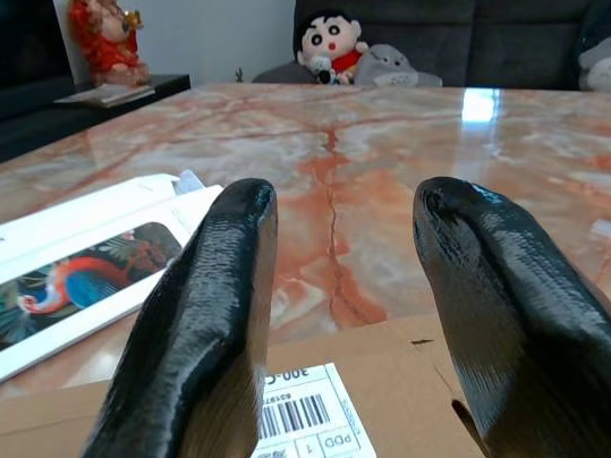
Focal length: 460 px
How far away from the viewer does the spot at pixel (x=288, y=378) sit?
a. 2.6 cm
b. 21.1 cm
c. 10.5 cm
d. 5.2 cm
b

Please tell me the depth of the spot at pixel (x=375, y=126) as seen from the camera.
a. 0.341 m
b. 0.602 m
b

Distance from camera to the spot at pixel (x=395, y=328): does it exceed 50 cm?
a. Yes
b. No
b

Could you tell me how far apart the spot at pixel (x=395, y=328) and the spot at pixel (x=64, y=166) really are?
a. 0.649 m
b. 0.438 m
b

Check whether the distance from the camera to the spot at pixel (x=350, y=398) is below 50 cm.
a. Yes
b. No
a

